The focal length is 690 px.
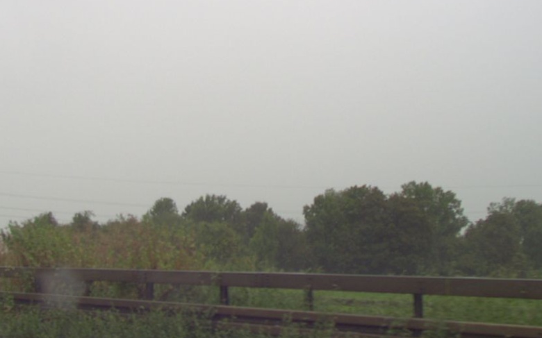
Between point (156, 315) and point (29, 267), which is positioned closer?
point (156, 315)

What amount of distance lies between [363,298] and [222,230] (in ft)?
226

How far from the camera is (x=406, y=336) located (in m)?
7.04

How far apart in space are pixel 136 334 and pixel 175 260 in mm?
1505

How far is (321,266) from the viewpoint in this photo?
29.8ft

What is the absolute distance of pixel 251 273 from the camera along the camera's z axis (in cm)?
951

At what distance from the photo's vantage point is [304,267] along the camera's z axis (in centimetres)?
968

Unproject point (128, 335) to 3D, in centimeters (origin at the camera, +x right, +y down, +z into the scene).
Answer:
(-196, 224, 927)

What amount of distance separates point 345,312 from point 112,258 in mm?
5510

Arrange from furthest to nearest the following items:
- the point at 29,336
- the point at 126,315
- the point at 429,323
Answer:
the point at 29,336
the point at 126,315
the point at 429,323

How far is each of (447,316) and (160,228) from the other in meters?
4.29

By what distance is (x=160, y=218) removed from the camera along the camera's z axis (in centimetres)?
1021

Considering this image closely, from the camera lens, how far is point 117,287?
10875 mm

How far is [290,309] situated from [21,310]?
501 cm

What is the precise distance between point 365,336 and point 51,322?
487 centimetres

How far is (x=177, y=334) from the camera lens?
8458 millimetres

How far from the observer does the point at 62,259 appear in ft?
35.6

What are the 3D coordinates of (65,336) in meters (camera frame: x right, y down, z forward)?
(-3.00, 2.37, 9.72)

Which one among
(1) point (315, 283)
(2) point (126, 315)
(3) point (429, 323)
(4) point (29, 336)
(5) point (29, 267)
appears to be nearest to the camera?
(3) point (429, 323)

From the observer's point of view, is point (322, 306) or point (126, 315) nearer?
point (322, 306)

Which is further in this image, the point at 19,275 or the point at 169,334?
the point at 19,275

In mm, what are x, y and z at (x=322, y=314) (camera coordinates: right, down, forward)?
(551, 1546, 7580)

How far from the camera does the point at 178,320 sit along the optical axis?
8520mm
